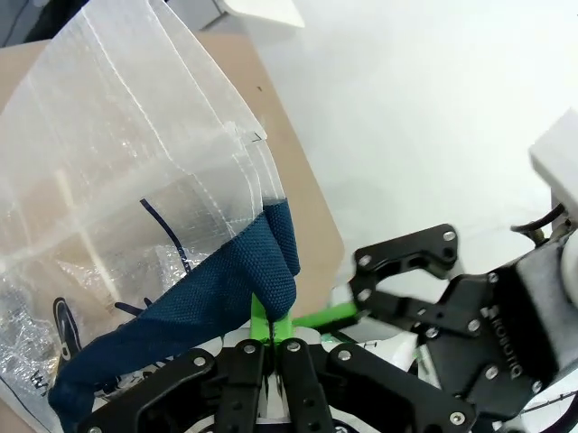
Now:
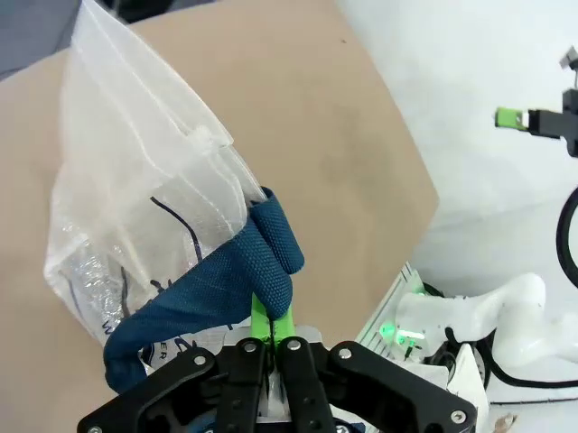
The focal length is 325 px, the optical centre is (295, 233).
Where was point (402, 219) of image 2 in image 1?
[313, 268]
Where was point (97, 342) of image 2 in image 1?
[3, 410]
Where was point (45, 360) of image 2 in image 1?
out of view
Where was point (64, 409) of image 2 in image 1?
out of view
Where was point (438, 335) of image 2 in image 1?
hidden
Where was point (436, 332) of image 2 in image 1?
hidden
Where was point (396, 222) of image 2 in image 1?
[308, 271]
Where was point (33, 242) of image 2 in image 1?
out of view
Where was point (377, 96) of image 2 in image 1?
[288, 144]
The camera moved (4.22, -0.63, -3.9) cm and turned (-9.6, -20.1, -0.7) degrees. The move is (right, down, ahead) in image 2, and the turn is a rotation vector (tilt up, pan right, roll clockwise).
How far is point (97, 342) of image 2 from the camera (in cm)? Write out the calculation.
Match in image 1: (3, 410)
Lens distortion: too large to triangulate
Depth by eye ~ 31.1 cm
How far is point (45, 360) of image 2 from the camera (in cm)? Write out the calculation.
Match in image 1: out of view, so can't triangulate
Depth by eye ~ 27.3 cm
